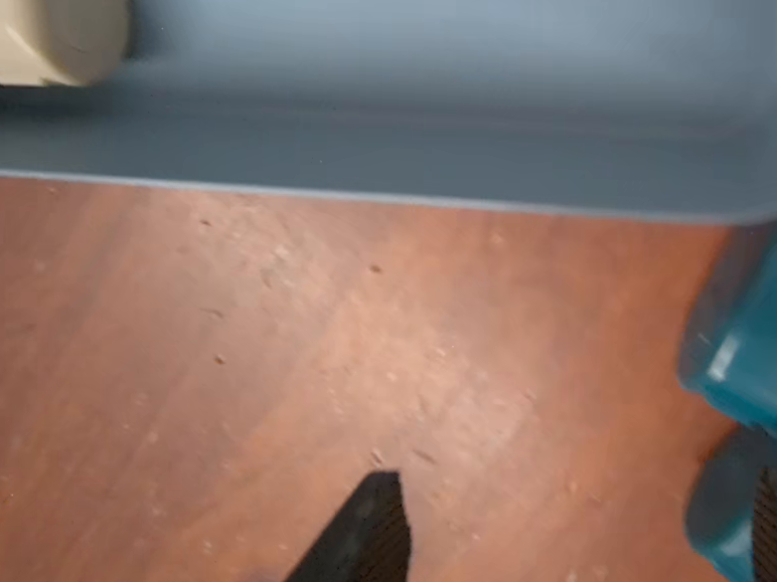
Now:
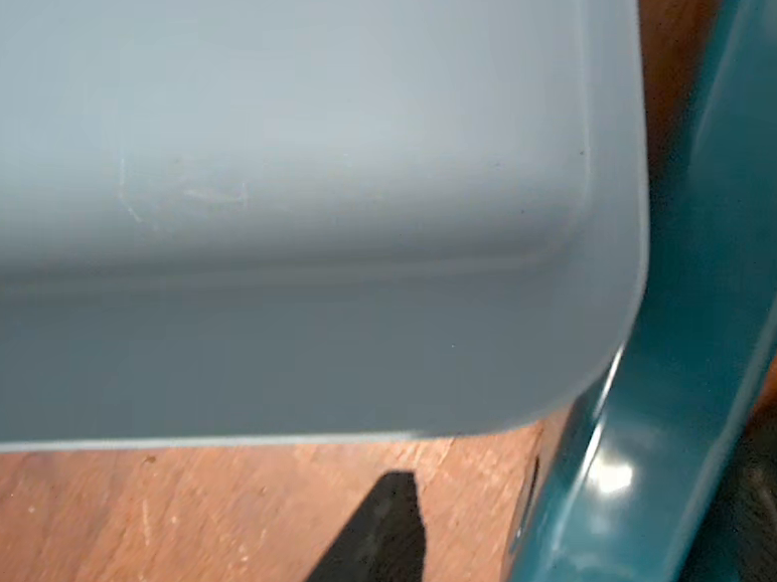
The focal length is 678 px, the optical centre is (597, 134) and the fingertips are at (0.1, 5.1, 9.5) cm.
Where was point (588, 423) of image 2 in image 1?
[760, 266]
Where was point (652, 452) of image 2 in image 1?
out of view
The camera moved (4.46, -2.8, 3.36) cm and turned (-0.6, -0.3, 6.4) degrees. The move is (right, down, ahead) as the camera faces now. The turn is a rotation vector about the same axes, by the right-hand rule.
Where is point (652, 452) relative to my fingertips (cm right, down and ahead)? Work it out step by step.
Same point in image 1: out of view, so can't triangulate
Depth ≈ 10.8 cm
Right of the camera ≈ 0.9 cm
Down from the camera ≈ 4.7 cm
From the fingertips = (right, down, depth) − fingertips = (0.9, 4.7, 10.8) − (0.1, 5.1, 9.5) = (0.8, -0.4, 1.3) cm
If I closed now, would that point be between the fingertips? maybe
